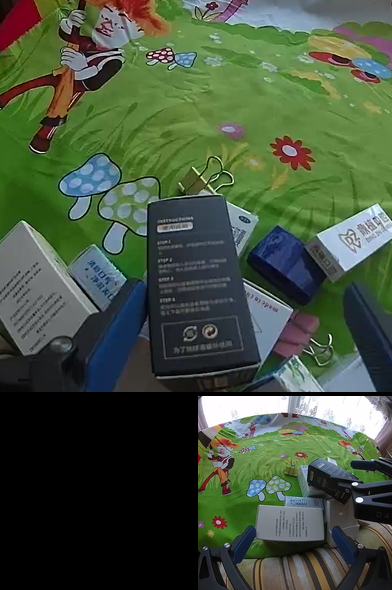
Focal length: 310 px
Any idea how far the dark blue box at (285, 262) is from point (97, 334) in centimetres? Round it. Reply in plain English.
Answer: About 13 cm apart.
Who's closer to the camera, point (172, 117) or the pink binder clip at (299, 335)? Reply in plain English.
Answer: The pink binder clip at (299, 335) is nearer the lens.
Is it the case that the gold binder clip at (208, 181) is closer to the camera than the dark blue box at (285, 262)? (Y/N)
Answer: N.
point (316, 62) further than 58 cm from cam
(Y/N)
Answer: N.
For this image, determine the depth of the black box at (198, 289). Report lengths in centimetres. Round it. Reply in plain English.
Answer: Approximately 12 cm.
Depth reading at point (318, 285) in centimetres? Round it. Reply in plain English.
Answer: Depth: 18 cm.
